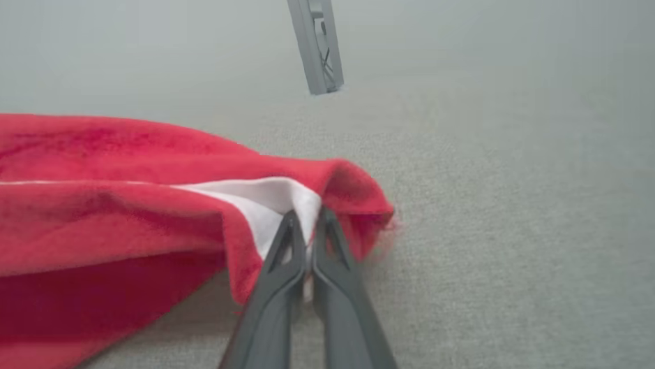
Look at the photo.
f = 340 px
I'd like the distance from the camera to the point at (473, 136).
Approximately 10.1in.

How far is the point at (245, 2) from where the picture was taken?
It's roughly 22.3in from the lens.

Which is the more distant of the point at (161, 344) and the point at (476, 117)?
That would be the point at (476, 117).

